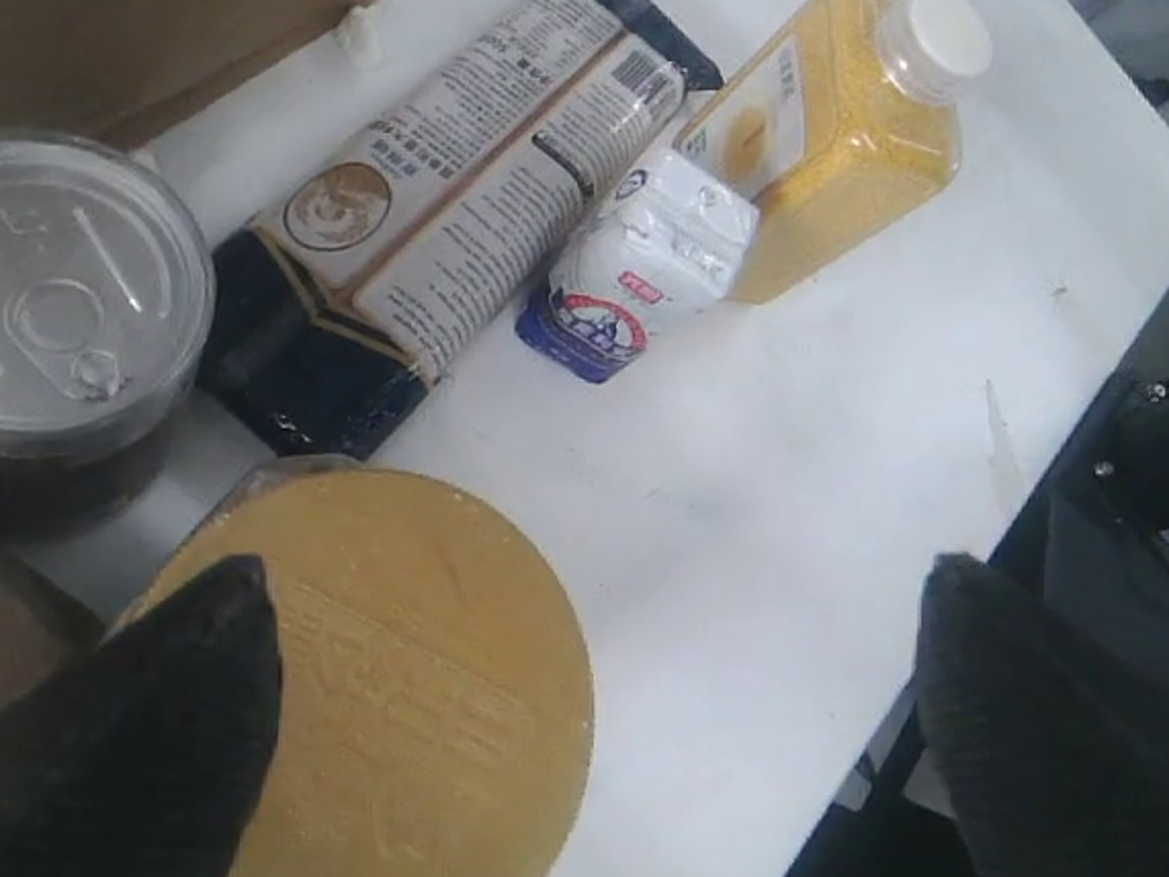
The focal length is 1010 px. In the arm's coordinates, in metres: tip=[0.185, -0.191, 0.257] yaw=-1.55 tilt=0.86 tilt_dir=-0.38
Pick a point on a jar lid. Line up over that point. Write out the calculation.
Jar lid: pixel (404, 671)
Spot straight below the gripper: (404, 695)
Error right in the picture ≈ -0.001 m
Error up in the picture ≈ 0.004 m
Picture right, in the arm's axes = (cos(yaw), sin(yaw)) = (cos(-1.55), sin(-1.55)) = (0.021, -1.000)
Picture up, in the arm's axes = (-sin(yaw), cos(yaw)) = (1.000, 0.021)
Move = error right × picture right + error up × picture up = -0.001 × (0.021, -1.000) + 0.004 × (1.000, 0.021) = (0.004, 0.001) m
Target = tip + move = (0.185, -0.191) + (0.004, 0.001) = (0.189, -0.190) m
Length of the move = √(0.004² + 0.001²) = 0.004 m
Already lined up (within 0.02 m)? 0.004 < 0.02, so yes
